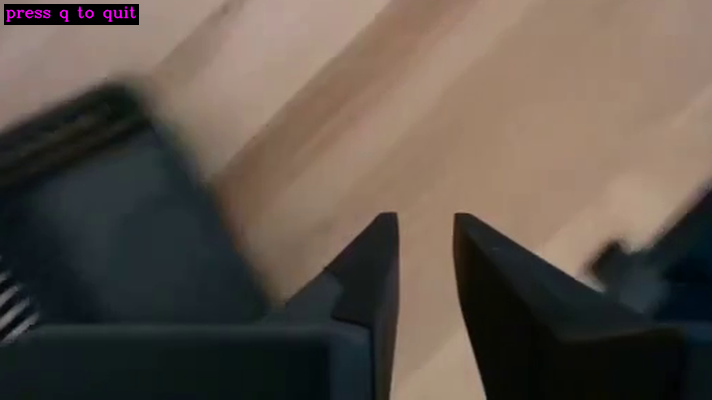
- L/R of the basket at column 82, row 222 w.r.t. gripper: Left
